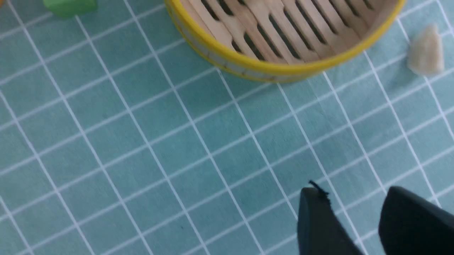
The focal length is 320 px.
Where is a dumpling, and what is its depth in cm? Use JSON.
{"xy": [425, 51], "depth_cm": 32.4}
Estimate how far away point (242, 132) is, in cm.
32.7
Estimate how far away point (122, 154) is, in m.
0.315
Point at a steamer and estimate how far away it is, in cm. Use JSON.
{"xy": [283, 67], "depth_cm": 26.3}
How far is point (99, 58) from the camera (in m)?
0.312
